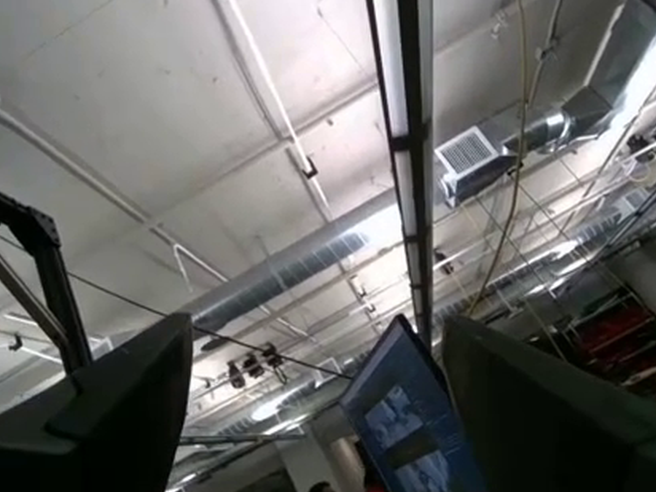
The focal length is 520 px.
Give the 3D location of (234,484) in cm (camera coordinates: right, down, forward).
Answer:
(-96.3, 244.6, 520.1)

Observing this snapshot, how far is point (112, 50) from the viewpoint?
2.140 meters

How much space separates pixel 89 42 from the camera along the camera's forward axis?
2065 mm

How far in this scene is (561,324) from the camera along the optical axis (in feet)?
19.118

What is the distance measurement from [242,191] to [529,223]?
10.995 feet

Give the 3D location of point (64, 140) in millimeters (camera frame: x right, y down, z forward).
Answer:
(-1296, -518, 2407)

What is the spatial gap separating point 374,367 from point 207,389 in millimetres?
4175

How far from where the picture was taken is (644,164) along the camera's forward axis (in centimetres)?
557.1

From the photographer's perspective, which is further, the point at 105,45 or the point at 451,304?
the point at 451,304

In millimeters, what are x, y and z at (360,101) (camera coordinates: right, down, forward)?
(186, -877, 3174)

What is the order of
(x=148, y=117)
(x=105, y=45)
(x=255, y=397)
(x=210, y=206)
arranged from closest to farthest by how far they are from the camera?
(x=105, y=45), (x=148, y=117), (x=210, y=206), (x=255, y=397)

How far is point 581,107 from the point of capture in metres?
4.123

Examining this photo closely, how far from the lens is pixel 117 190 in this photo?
111.87 inches

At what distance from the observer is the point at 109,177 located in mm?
2739

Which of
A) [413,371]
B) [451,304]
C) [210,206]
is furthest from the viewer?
[451,304]

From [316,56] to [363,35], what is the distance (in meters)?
0.274

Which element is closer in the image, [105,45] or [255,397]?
[105,45]

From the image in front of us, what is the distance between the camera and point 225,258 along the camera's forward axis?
398.7cm

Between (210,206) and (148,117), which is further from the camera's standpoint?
(210,206)

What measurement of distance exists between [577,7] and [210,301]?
3.045 metres

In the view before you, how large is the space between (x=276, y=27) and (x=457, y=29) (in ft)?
3.853

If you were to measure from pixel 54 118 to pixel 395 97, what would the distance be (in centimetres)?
155.4

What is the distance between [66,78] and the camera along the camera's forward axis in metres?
2.147
